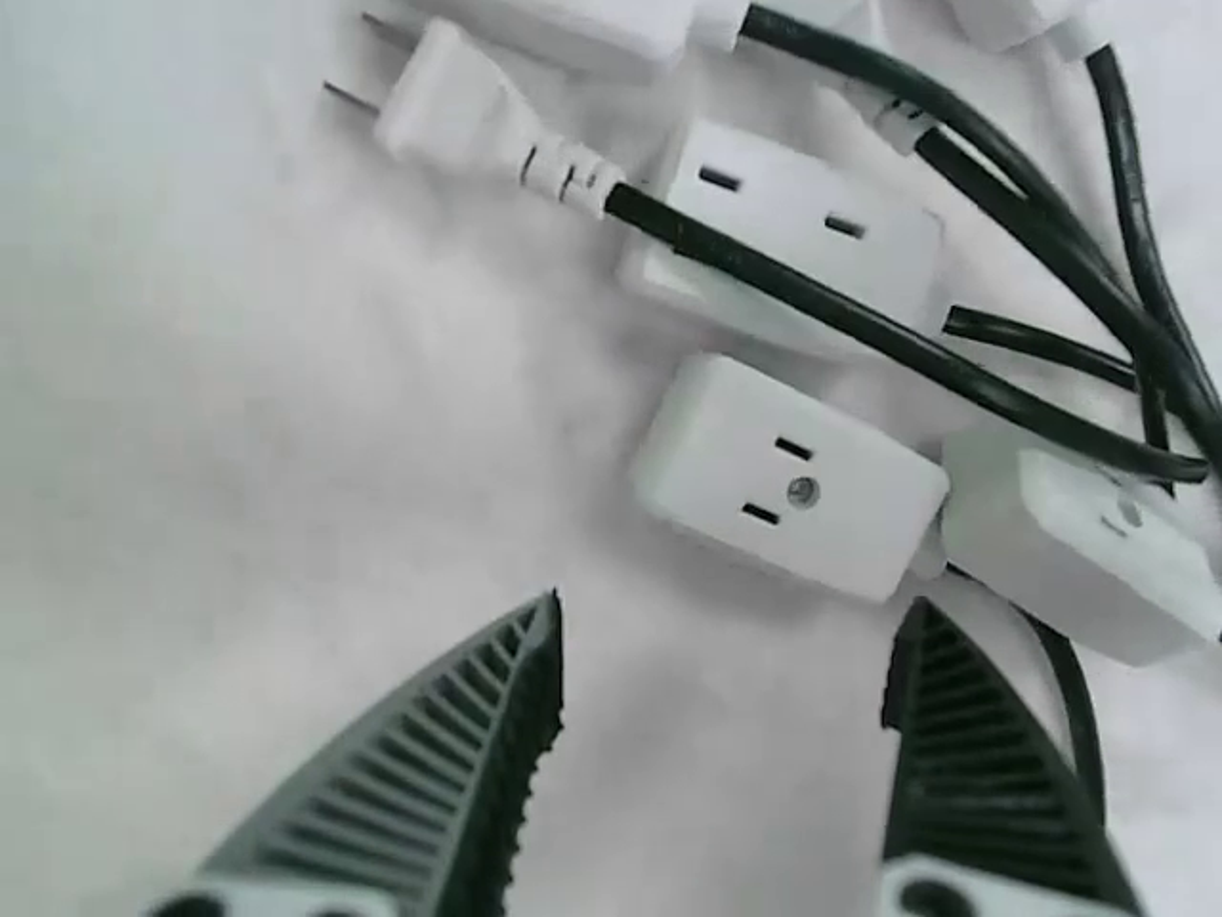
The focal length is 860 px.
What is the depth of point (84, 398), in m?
0.15
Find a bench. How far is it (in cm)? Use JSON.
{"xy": [231, 480], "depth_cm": 15.7}
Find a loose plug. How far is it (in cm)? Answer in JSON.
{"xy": [449, 106], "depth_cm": 14.5}
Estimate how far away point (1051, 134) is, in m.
0.17
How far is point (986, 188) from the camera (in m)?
0.15
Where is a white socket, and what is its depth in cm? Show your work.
Pixel: (783, 480)
Edge pixels: (656, 418), (918, 547)
Size in pixels = sqrt((918 - 656)^2 + (547 - 418)^2) = 292 px
Real size: about 5.2 cm
Depth = focal length * real size / size in pixels = 860 * 5.2 / 292 = 15.3 cm
